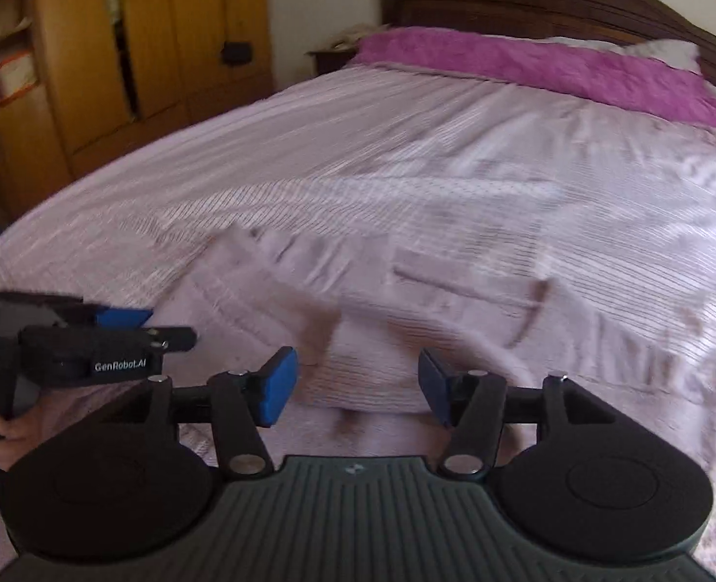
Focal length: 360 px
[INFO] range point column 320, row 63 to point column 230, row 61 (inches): 27
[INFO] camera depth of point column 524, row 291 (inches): 11
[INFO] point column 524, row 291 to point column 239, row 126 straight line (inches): 27
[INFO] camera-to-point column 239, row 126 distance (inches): 28
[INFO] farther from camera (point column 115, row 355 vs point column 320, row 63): point column 320, row 63
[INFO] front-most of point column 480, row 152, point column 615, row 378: point column 615, row 378
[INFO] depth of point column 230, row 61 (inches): 76
